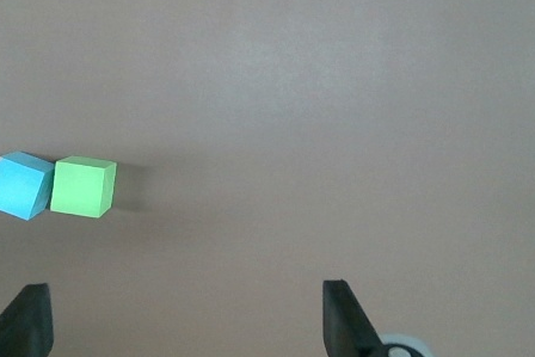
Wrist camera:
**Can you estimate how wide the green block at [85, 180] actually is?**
0.069 m

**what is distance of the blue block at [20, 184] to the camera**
0.544 m

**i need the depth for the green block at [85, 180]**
0.545 m

